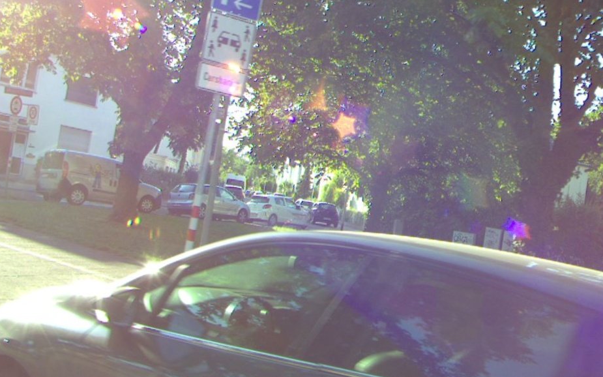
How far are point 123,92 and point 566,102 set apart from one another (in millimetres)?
10948

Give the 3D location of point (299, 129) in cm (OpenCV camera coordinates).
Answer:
(0, -181, 2085)

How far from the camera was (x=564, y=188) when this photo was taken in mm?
10383

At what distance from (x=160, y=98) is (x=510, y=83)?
1051 centimetres

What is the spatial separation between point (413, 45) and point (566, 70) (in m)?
3.19

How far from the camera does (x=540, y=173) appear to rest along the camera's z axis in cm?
1019

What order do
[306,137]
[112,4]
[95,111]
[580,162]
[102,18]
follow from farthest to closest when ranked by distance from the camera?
[95,111] > [306,137] > [102,18] > [112,4] > [580,162]

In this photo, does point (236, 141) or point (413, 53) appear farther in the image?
point (236, 141)

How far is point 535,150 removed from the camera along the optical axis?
10167mm

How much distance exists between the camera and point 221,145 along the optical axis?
10.7 m

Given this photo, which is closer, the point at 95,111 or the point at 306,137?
the point at 306,137

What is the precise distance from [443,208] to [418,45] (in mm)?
22661

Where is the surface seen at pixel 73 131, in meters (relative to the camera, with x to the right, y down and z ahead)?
(-12.08, -2.98, 37.12)

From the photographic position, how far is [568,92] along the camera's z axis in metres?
10.5

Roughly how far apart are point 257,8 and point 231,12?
0.24 metres

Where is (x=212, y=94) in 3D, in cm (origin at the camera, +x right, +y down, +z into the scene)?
(-74, -78, 572)

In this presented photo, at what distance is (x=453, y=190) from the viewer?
87.0 feet

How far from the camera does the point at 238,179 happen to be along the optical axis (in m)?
58.2

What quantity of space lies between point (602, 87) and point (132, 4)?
29.6ft

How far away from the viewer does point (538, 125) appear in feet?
34.1

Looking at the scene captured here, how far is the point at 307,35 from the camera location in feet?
35.2

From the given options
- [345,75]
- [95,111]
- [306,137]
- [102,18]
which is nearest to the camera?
[102,18]

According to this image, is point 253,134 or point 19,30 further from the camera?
point 253,134
